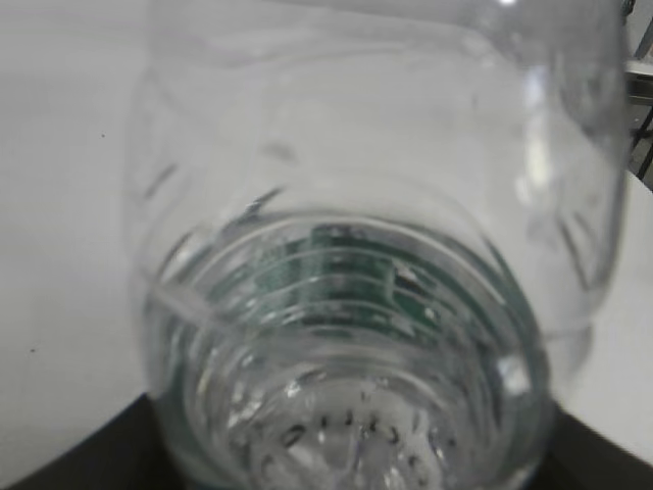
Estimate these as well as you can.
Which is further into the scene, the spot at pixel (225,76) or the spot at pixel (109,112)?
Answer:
spot at pixel (225,76)
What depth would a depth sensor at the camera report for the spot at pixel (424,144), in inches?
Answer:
10.8
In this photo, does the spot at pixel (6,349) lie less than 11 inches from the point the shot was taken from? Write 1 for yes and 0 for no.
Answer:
1
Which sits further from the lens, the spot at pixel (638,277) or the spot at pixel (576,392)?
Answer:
spot at pixel (638,277)
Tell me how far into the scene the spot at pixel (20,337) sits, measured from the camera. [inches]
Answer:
6.1
